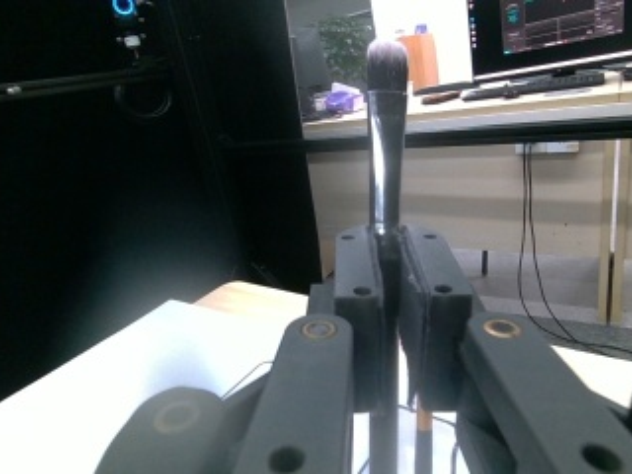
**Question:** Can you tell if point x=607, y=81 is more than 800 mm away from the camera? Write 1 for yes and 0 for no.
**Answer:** 1

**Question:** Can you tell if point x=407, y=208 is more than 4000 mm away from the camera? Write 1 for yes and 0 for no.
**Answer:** 0

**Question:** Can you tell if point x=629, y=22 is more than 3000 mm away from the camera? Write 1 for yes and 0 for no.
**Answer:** 0

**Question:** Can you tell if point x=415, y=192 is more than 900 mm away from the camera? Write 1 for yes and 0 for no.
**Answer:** 1

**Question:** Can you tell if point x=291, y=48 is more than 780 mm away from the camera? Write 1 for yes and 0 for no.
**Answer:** 1

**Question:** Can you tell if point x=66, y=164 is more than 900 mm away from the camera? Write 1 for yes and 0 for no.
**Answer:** 1

